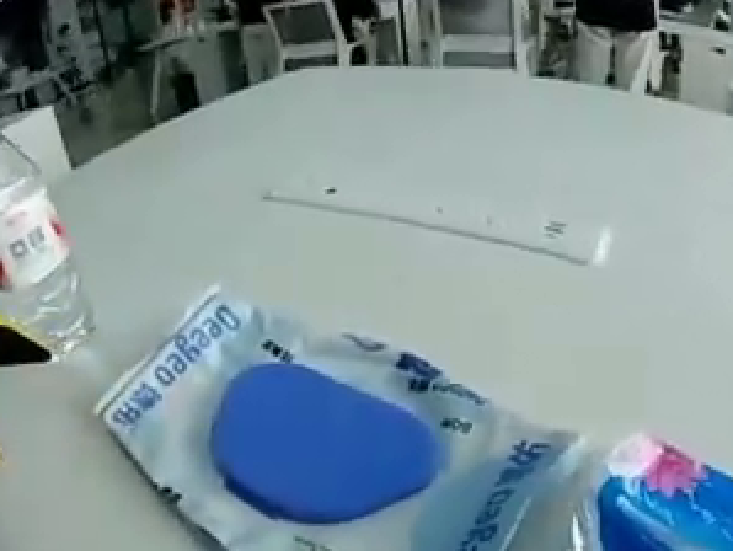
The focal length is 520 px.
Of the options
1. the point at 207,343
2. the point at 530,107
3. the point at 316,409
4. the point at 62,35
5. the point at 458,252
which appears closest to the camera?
the point at 316,409

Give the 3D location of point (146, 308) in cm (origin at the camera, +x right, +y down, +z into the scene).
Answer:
(-15.2, 1.9, 33.6)

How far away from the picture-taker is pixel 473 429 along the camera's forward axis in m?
0.208

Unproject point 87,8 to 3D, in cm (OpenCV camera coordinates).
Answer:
(-279.7, -285.2, 425.3)

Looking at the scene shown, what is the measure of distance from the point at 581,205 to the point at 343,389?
273 millimetres

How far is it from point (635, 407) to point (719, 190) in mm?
332

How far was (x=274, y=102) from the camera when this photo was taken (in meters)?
0.823

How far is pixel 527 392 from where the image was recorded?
235mm

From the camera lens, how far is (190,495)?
0.189 m

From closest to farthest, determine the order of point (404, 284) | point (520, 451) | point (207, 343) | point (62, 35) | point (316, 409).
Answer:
point (520, 451) < point (316, 409) < point (207, 343) < point (404, 284) < point (62, 35)

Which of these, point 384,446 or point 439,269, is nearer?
point 384,446

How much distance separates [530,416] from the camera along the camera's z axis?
0.222 meters

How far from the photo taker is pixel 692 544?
12.4cm

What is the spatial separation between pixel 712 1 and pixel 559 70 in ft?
9.954

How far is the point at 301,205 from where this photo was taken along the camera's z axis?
0.446m

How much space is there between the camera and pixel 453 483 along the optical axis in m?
0.186

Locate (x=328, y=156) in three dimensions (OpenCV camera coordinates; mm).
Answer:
(-40, -129, 547)

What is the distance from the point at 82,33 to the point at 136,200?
204.81 inches

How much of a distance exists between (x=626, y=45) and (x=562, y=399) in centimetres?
253.2

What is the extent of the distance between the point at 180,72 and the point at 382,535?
190.48 inches

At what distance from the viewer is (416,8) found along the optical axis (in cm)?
329.9

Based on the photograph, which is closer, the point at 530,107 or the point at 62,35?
the point at 530,107
